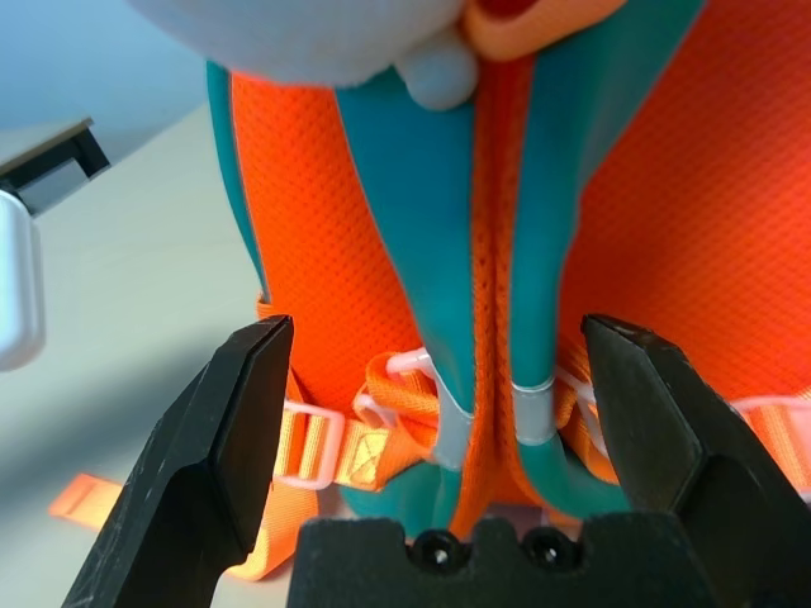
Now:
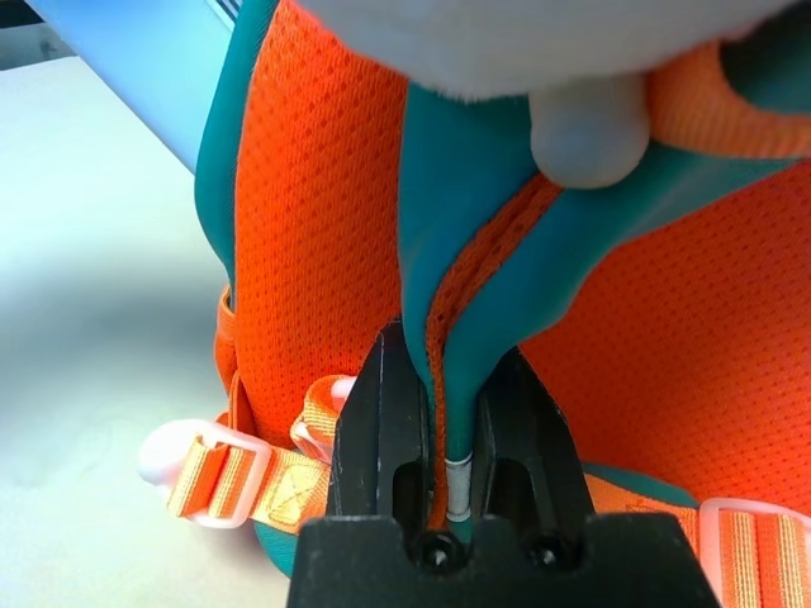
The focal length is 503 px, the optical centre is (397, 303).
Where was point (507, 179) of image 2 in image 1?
moved
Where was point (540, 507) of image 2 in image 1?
on the gripper
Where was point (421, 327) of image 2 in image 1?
moved
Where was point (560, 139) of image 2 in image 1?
moved
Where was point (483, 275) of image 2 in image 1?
moved
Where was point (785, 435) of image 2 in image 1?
out of view
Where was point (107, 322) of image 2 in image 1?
out of view
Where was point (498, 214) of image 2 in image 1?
moved
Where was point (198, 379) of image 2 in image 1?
out of view
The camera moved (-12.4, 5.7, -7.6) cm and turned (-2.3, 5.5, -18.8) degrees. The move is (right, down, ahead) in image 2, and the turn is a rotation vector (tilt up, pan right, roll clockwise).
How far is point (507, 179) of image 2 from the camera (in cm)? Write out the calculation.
In image 1: it moved, so can't triangulate
Depth by eye ≈ 7.6 cm
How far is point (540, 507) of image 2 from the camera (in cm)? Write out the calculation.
In image 1: it moves with the camera, so can't triangulate
Depth by eye ≈ 7.2 cm
